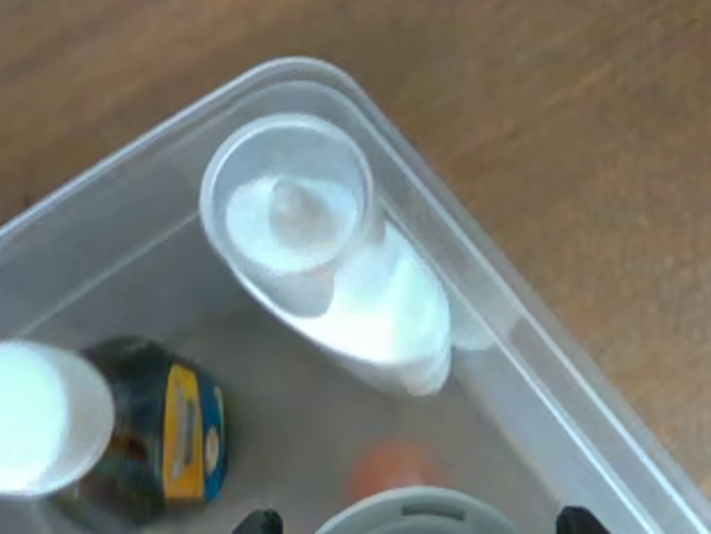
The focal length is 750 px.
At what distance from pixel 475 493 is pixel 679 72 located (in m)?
0.183

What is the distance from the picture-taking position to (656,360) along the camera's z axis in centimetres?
25.7

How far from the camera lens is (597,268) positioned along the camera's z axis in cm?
26.9

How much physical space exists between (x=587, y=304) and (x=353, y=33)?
14.4 cm

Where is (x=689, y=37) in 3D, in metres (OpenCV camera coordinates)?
(0.136, -0.093, 0.294)

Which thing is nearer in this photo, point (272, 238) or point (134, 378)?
point (272, 238)

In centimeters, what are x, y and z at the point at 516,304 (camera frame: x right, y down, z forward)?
(5.8, 1.4, 26.5)

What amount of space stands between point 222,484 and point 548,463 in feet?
0.361

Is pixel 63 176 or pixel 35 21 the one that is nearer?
pixel 63 176

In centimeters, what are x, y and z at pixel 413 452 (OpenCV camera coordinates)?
(2.0, 6.4, 25.6)

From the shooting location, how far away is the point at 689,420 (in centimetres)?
25.0

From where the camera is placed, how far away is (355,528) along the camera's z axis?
8.4cm

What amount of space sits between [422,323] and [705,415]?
136 mm

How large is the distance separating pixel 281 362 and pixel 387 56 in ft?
0.424

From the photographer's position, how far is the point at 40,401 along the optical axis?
156 millimetres

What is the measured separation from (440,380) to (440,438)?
2.4 cm

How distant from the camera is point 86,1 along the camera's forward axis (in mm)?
323

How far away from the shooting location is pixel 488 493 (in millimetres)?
249

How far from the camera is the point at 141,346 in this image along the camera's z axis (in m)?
0.206

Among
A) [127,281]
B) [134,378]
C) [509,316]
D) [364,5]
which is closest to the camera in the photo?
[134,378]

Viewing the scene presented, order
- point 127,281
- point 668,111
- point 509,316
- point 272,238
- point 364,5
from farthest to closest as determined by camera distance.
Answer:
point 364,5 → point 668,111 → point 509,316 → point 127,281 → point 272,238

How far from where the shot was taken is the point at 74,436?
0.519 ft

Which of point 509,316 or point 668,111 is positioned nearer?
point 509,316
